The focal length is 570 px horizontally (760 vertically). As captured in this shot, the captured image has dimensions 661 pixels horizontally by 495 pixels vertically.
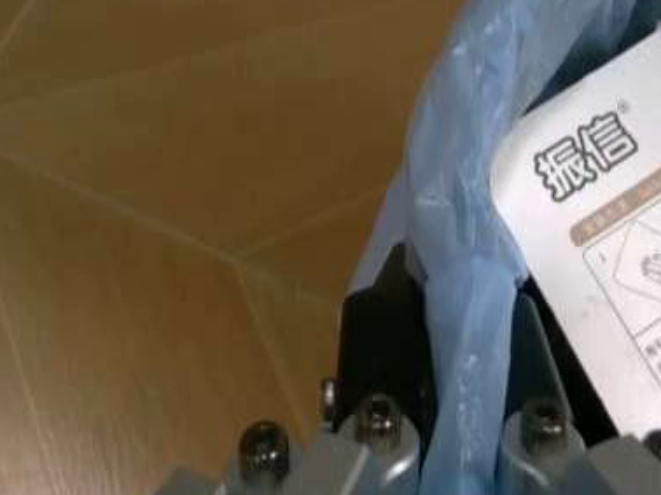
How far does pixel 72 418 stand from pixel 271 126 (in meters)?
0.22

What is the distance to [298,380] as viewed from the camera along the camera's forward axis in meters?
0.40

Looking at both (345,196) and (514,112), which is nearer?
(514,112)

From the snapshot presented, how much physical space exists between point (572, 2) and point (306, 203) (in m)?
0.34

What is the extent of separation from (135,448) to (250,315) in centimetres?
9.9

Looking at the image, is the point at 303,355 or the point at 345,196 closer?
the point at 303,355

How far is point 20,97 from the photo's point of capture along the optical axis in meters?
0.42

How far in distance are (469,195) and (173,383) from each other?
311mm

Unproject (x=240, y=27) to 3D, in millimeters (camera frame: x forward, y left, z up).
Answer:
(499, 76, 141)

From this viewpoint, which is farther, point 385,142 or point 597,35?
point 385,142

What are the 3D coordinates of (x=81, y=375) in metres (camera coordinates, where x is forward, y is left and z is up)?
(0.363, 0.153, -0.060)

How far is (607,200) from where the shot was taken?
107 mm

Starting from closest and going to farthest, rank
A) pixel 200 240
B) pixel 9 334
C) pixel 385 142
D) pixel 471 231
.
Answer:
pixel 471 231 < pixel 9 334 < pixel 200 240 < pixel 385 142

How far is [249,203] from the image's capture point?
438 millimetres

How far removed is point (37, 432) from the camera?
0.34 metres

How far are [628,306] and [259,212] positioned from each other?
1.168ft

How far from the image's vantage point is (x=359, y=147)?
48.5cm

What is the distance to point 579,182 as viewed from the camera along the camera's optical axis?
4.33 inches

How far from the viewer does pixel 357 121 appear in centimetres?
49.5

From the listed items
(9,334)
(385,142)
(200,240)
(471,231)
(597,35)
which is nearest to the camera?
(471,231)

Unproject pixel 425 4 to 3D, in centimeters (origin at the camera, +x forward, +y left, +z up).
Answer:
(57.1, -9.7, 18.3)

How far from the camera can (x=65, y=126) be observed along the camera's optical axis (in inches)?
16.66
